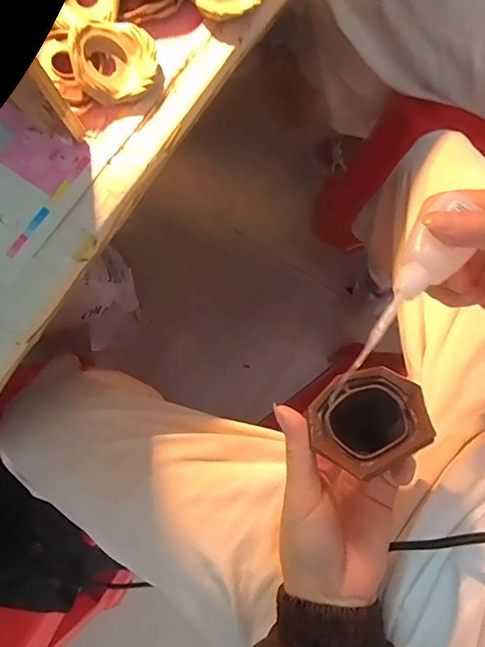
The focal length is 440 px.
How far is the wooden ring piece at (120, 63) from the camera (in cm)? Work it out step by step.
Endpoints: (70, 62), (158, 62)
Real size: about 5.3 cm
Size in pixels = 158 - 70 = 88 px
Distance from the camera = focal length * real size / size in pixels = 440 * 5.3 / 88 = 26.5 cm
